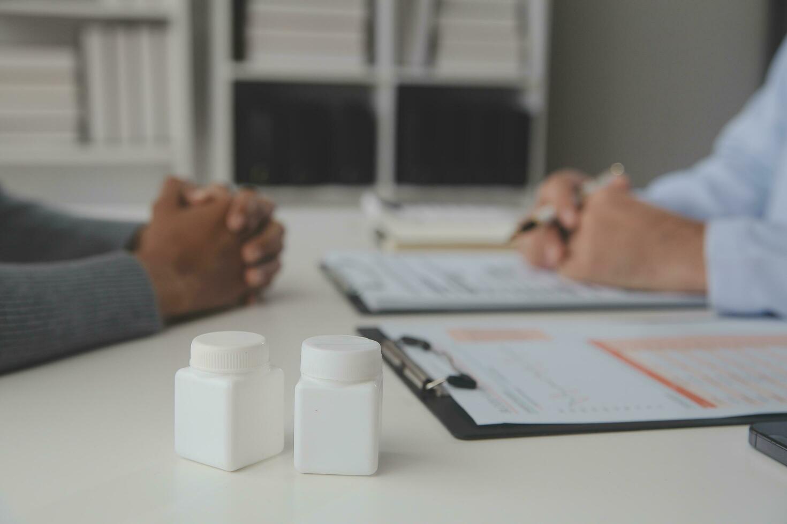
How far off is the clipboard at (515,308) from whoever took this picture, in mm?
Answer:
915
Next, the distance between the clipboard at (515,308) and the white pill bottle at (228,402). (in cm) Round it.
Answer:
35
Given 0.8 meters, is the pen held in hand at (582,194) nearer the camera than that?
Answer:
no
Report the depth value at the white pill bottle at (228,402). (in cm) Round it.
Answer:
62
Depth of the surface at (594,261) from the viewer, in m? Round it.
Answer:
1.01
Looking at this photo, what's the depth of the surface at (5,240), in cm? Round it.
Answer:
102
